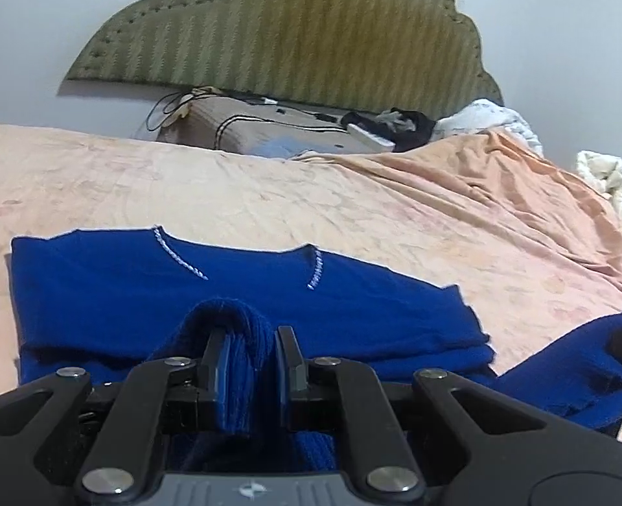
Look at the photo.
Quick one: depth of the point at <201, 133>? 1.33 m
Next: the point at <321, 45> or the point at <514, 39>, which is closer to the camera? the point at <321, 45>
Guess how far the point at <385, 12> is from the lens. 1.73 m
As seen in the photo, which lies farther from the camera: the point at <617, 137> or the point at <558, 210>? the point at <617, 137>
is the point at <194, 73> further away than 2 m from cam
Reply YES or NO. NO
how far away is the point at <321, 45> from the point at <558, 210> 1.12 m
